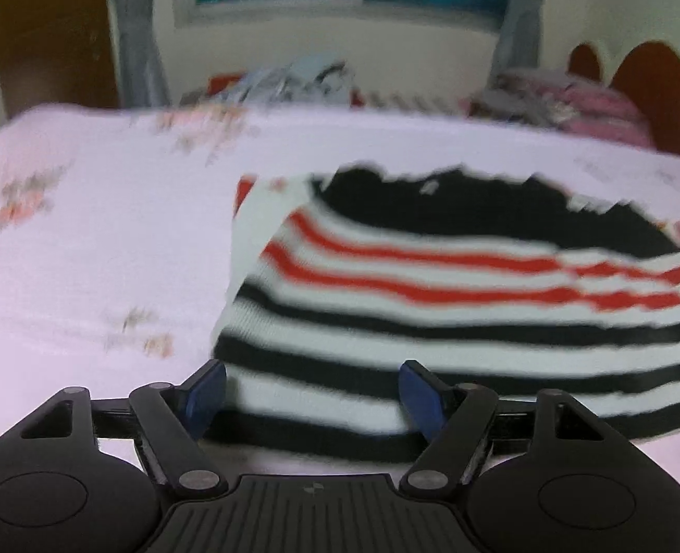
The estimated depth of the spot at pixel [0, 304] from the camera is 0.199 m.
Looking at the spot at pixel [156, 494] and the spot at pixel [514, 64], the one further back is the spot at pixel [514, 64].
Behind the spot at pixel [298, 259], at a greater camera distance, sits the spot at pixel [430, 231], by 0.040 m.
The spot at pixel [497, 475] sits 0.059 m from the camera.
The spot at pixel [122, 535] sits 0.041 m from the camera.
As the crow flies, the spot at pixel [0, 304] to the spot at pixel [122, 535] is 0.262 m.
